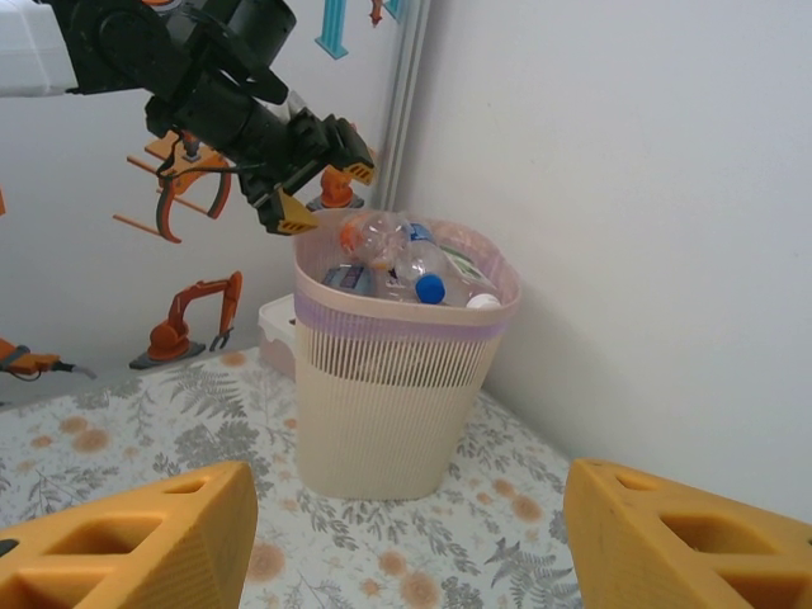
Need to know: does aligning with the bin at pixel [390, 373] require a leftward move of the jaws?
Yes.
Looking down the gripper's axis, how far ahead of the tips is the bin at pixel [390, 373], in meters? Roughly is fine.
About 0.36m, forward only.
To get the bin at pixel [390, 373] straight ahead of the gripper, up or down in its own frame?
You'd move down.
